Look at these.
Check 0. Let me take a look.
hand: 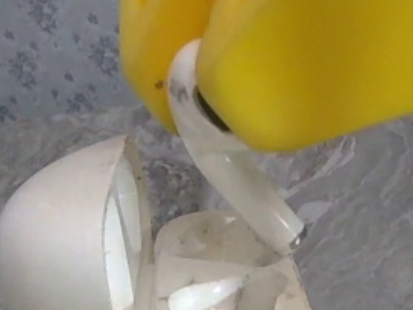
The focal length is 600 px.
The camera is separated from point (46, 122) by 65.5 cm.
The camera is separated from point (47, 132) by 62.9 cm.
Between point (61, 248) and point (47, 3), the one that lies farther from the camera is point (47, 3).
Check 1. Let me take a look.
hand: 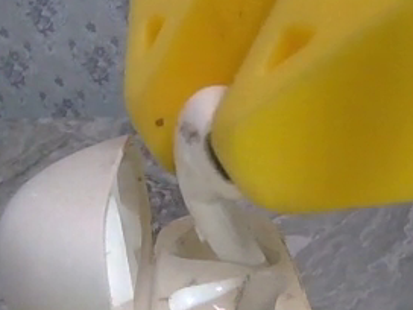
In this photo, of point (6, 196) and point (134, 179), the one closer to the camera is point (134, 179).
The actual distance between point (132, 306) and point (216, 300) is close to 1.0 cm.
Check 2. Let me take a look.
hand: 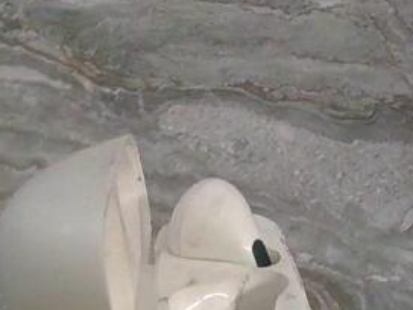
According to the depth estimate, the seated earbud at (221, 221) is 7.4 cm from the camera.
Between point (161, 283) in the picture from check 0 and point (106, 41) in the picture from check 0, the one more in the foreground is point (161, 283) in the picture from check 0.
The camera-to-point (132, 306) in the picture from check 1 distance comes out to 6.5 cm.
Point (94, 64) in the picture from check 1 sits 72.1 cm from the camera.
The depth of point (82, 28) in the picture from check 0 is 70.6 cm.
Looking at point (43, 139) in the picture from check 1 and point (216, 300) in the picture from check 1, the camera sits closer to point (216, 300) in the picture from check 1.
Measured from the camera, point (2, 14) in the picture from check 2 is 30.7 cm away.
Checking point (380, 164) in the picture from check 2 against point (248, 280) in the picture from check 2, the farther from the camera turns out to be point (380, 164) in the picture from check 2.
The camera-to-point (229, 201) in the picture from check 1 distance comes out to 6.8 cm.
